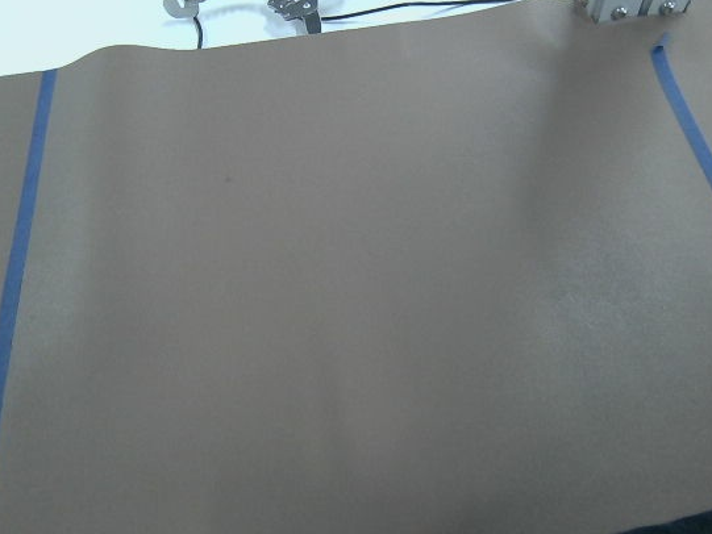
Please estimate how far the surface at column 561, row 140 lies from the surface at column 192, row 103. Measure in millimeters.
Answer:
About 234 mm.
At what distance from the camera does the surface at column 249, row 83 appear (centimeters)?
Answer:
About 41.0 cm.
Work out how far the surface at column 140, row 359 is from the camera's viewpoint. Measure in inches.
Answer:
About 12.4 in.
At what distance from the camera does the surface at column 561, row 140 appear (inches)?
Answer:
About 14.6 in.
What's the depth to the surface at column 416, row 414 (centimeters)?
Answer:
About 29.1 cm.
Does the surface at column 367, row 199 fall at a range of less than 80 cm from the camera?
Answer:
Yes.
